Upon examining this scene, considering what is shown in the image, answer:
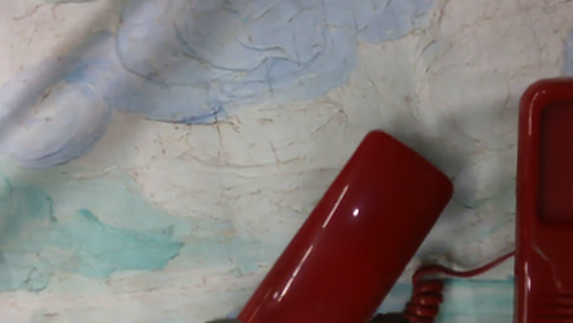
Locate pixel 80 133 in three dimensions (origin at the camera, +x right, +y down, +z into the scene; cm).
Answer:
(-9.4, -1.3, 29.7)

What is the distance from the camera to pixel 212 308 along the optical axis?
31.8 centimetres

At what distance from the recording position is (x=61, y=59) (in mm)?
302

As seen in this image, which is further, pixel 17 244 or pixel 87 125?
pixel 17 244

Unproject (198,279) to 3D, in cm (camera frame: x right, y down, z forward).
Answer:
(-4.3, 5.7, 31.7)

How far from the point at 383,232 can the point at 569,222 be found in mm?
75

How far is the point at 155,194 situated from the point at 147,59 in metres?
0.066

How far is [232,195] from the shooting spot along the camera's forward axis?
310 millimetres

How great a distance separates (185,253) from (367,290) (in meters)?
0.093

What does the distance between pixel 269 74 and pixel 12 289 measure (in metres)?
0.165

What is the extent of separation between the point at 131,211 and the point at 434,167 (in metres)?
0.146

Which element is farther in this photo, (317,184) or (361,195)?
(317,184)

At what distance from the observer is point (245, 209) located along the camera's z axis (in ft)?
1.019

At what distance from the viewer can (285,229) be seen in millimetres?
310

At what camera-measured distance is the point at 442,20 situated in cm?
29.2

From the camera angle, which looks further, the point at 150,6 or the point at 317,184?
the point at 317,184

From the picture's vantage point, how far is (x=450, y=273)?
0.305m

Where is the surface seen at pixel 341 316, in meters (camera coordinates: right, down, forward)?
(0.024, 0.067, 0.278)

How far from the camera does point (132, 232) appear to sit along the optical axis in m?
0.316

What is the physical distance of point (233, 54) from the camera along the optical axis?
0.301 meters

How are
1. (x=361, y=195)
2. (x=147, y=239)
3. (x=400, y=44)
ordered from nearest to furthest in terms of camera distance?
(x=361, y=195) < (x=400, y=44) < (x=147, y=239)

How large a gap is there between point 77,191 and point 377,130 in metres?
0.146

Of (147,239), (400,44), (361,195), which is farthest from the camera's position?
(147,239)
